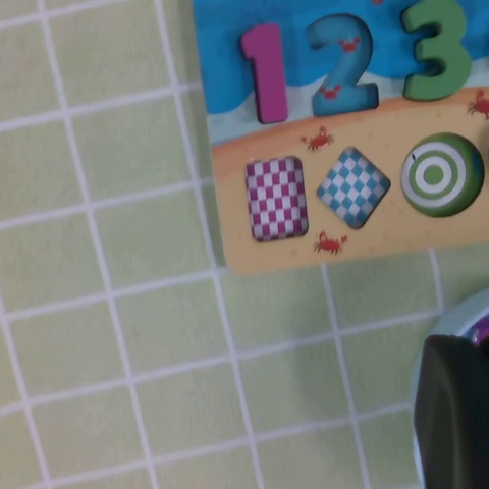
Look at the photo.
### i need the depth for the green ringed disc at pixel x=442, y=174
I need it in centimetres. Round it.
Roughly 26 cm from the viewpoint.

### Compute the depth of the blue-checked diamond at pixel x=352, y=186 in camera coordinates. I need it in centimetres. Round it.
25 cm, roughly.

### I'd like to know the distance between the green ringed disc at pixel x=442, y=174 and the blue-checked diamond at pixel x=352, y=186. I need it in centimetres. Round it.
~4 cm

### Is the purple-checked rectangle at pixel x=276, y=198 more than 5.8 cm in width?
No.

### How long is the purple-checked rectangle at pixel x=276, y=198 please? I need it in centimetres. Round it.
Roughly 3 cm at its longest.

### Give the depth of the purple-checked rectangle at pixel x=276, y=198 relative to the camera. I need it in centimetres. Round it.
It's roughly 25 cm from the lens.

